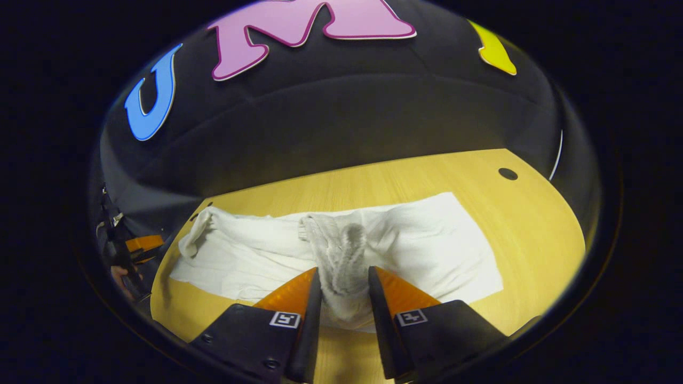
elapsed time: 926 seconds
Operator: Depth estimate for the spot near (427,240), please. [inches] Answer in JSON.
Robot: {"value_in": 6.7}
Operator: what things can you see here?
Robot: cloth, table, gripper jaws, big letters, dark backdrop
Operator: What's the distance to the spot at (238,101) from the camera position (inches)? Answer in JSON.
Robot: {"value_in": 9.4}
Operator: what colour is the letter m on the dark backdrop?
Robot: the letter m is pink.
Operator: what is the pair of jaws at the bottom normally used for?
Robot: gripping and picking things up
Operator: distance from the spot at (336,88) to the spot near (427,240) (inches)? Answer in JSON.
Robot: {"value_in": 12.0}
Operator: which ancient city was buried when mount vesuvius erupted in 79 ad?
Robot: pompeii was buried by the eruption.
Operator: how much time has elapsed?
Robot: 926 seconds
